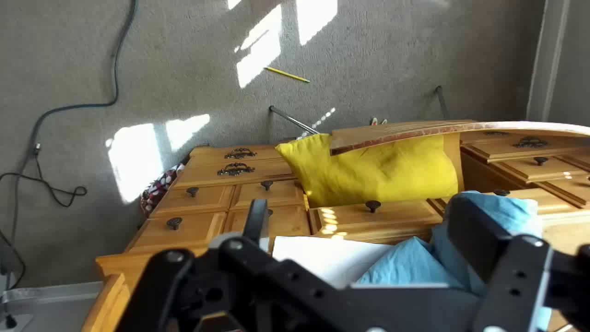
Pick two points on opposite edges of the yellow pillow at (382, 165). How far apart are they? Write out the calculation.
True size ≈ 37.0 cm
Opposite edges: (294, 172), (450, 160)
Apparent size = √((450 − 294)² + (172 − 160)²) = 156 px
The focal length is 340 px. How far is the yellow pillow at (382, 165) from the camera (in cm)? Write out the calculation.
Distance from the camera = focal length × true size / apparent size = 340 × 37.0 / 156 = 80.6 cm
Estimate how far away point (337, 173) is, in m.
0.81
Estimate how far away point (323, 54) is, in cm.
123.6
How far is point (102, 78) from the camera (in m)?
1.21
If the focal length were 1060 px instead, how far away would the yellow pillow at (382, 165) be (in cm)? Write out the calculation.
Distance from the camera = focal length × true size / apparent size = 1060 × 37.0 / 156 = 251.4 cm
